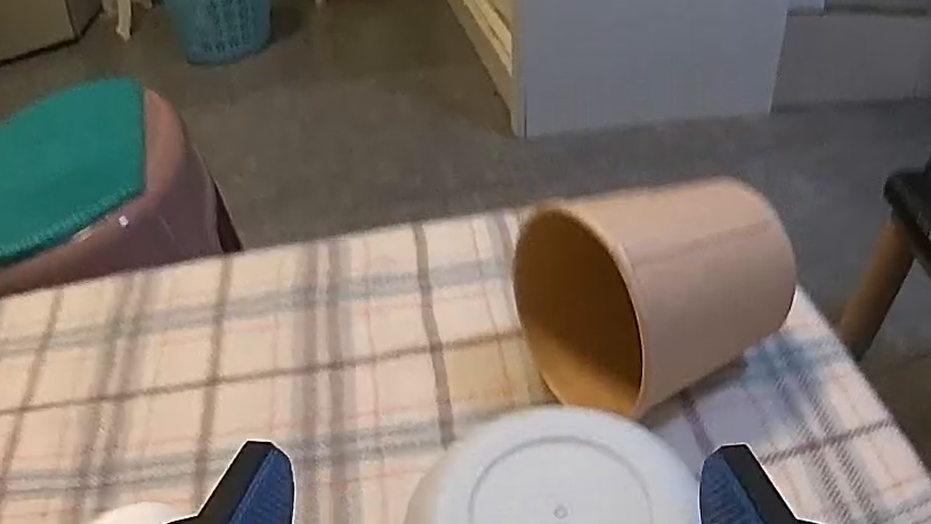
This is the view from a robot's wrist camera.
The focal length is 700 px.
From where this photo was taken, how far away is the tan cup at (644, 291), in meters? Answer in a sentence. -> The camera is separated from the tan cup at (644, 291) by 0.226 meters.
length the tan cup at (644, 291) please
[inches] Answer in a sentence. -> The actual length of the tan cup at (644, 291) is close to 4.6 inches.
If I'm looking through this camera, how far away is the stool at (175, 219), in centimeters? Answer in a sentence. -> From the viewpoint of this photo, the stool at (175, 219) is 53.9 centimeters away.
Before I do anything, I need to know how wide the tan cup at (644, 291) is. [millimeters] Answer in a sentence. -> The width of the tan cup at (644, 291) is 76 millimeters.
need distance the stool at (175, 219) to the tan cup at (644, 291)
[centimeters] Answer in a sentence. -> The 3D distance between the stool at (175, 219) and the tan cup at (644, 291) comes to 44.6 centimeters.
